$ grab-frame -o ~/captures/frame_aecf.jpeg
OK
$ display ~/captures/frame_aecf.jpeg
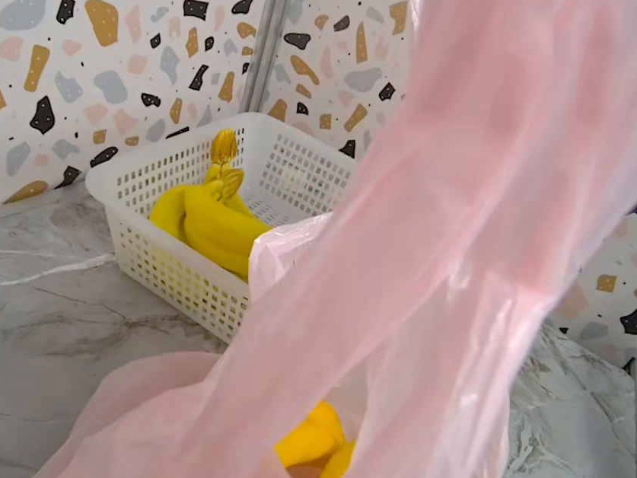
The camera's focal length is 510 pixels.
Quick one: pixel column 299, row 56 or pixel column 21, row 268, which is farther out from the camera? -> pixel column 299, row 56
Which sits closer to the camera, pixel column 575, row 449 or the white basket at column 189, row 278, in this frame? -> the white basket at column 189, row 278
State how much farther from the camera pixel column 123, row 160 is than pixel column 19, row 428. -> around 13.8 centimetres
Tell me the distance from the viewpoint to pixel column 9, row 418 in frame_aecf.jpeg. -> around 38.5 centimetres
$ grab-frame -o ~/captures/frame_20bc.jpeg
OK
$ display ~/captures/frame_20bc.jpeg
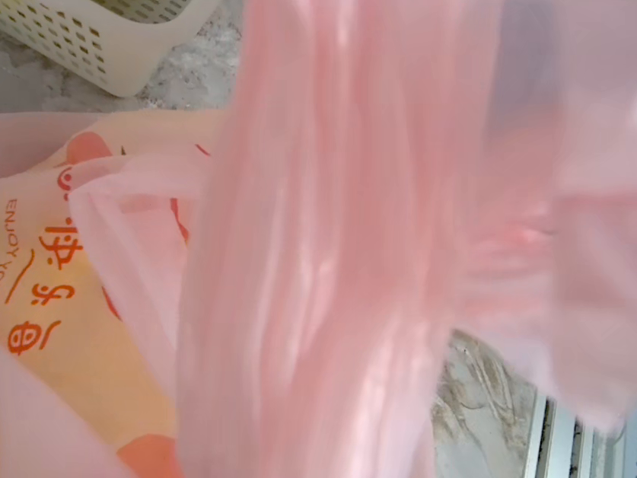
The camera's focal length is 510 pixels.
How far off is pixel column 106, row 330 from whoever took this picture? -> around 18.0 centimetres
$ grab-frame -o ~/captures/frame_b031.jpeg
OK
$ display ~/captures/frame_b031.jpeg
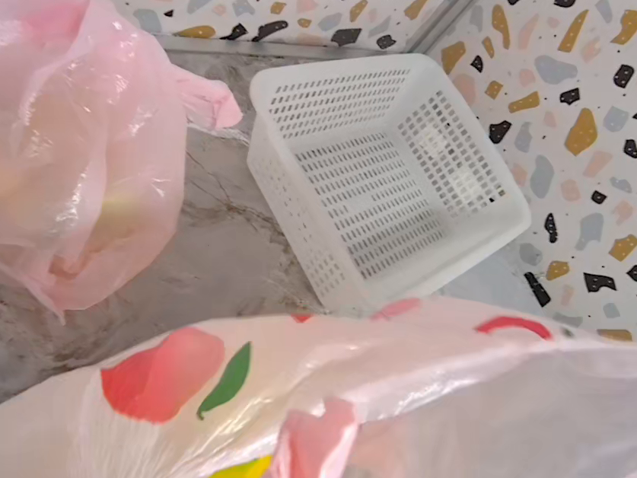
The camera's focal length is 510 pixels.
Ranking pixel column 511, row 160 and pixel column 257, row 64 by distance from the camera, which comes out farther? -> pixel column 511, row 160
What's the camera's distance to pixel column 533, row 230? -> around 83.6 centimetres
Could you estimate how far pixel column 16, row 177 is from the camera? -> around 30.1 centimetres
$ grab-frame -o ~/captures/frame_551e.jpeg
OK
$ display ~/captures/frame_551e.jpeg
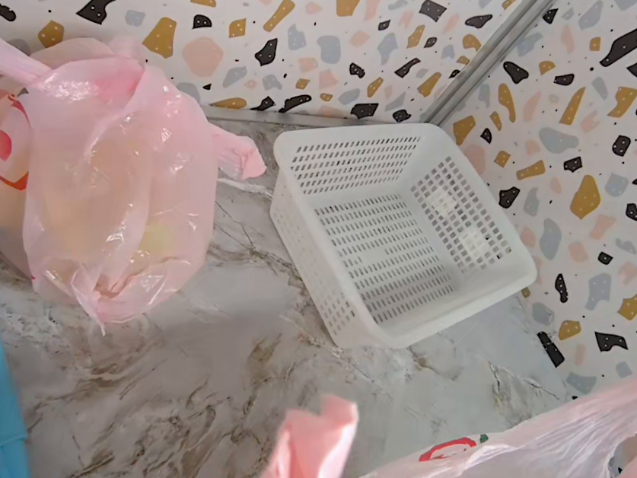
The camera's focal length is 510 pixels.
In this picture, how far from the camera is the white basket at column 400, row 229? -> around 77.4 centimetres
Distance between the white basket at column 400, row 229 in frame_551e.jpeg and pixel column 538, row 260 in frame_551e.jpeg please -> around 26.9 centimetres
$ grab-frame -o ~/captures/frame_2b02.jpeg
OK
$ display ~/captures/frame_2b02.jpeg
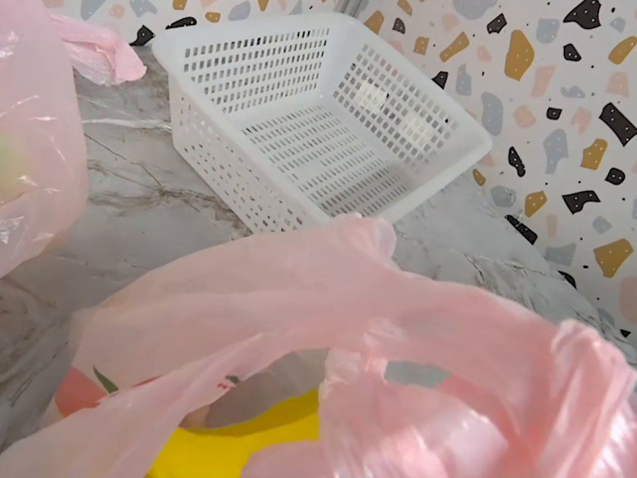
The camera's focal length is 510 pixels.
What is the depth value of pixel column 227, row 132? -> around 41.5 centimetres
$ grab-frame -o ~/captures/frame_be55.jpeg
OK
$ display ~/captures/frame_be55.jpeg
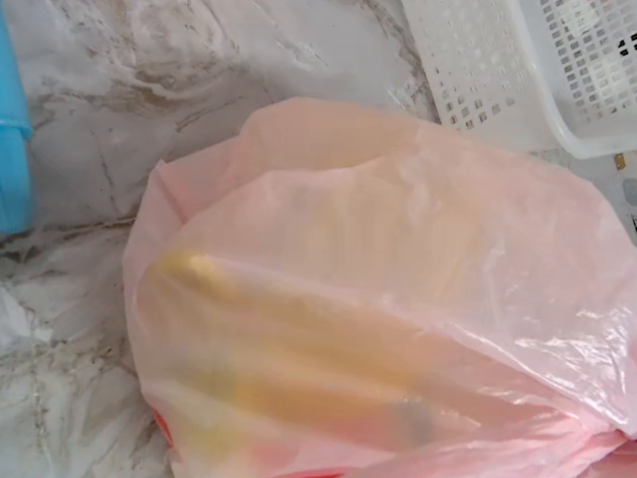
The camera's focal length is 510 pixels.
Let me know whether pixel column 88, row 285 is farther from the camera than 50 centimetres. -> nope
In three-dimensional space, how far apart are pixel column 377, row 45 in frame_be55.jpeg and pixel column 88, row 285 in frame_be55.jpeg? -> around 29.5 centimetres
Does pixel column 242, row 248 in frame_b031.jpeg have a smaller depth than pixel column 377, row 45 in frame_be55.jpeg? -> nope
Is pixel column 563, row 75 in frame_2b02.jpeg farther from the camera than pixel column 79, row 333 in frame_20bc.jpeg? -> yep
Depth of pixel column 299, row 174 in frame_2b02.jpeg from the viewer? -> around 58.4 centimetres
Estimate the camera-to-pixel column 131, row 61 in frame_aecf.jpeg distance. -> around 66.5 centimetres
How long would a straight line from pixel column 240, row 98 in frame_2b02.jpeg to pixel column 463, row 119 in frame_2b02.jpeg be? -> around 27.6 centimetres
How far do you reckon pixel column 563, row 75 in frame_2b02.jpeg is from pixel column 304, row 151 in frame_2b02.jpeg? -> around 37.6 centimetres
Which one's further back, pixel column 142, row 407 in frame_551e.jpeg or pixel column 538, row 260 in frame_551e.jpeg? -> pixel column 538, row 260 in frame_551e.jpeg
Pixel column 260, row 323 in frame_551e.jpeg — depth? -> around 56.7 centimetres
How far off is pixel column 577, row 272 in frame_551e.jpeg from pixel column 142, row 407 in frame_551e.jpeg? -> around 68.5 centimetres
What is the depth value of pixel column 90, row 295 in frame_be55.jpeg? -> around 22.6 centimetres
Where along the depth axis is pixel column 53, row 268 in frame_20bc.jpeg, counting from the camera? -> around 20.0 centimetres
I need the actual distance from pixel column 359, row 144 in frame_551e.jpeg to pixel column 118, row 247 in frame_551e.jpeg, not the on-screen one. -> around 39.1 centimetres
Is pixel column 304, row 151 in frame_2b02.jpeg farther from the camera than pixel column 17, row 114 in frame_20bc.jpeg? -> yep
